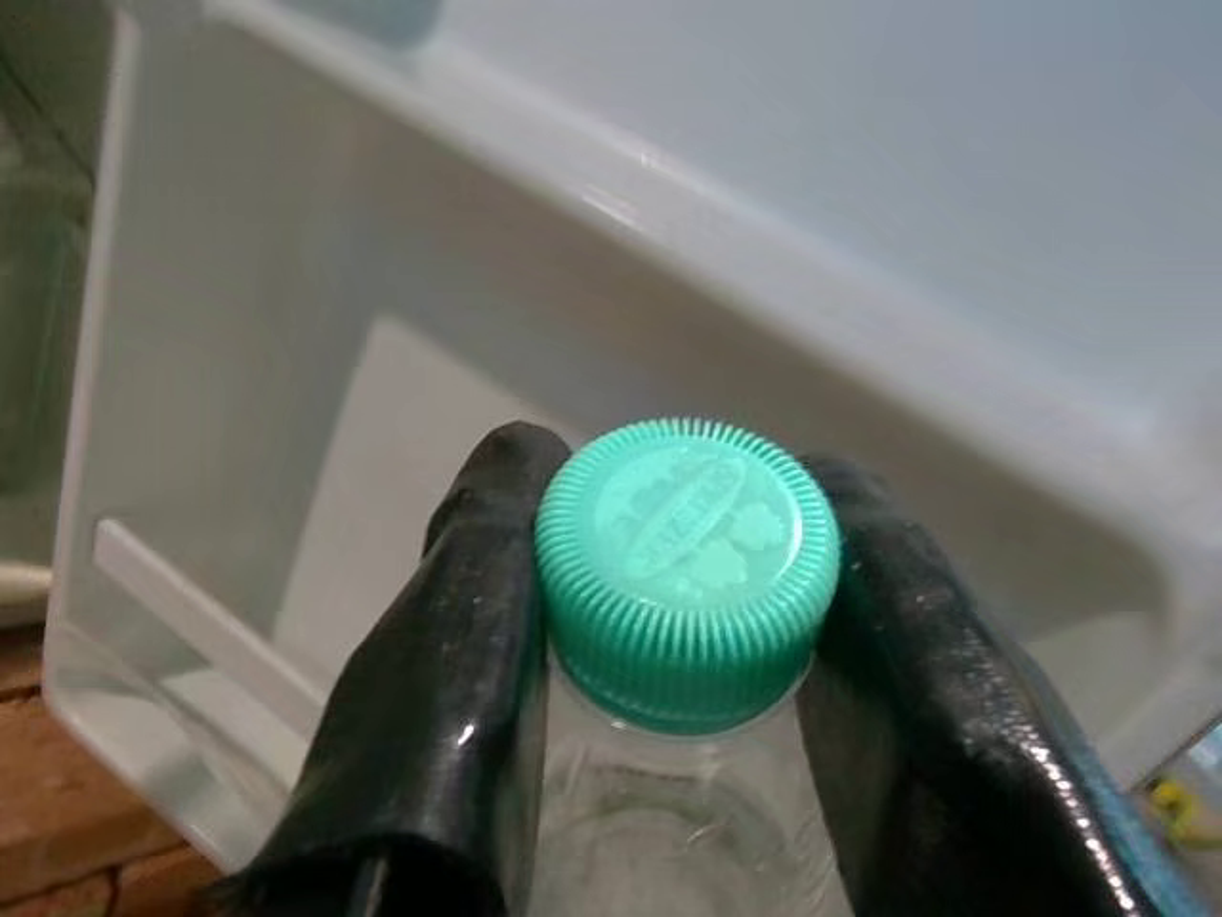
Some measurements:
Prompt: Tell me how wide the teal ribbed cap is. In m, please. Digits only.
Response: 0.028

